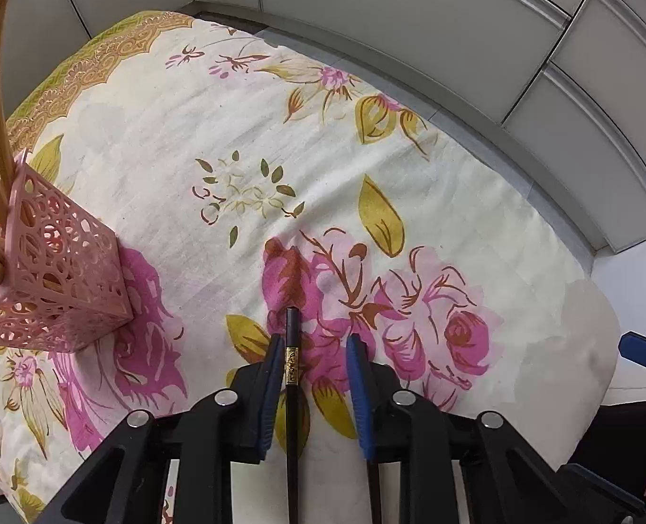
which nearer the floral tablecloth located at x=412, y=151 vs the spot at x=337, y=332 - The spot at x=337, y=332.
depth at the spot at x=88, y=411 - 13.0 centimetres.
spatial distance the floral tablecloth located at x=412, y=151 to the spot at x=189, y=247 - 16.0 centimetres.
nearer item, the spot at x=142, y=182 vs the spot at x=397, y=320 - The spot at x=397, y=320.
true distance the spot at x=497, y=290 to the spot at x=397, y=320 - 7.1 centimetres.
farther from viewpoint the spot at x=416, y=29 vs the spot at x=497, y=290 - The spot at x=416, y=29.
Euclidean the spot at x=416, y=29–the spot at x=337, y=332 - 61.9 centimetres.
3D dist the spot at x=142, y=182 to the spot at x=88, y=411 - 16.8 centimetres.
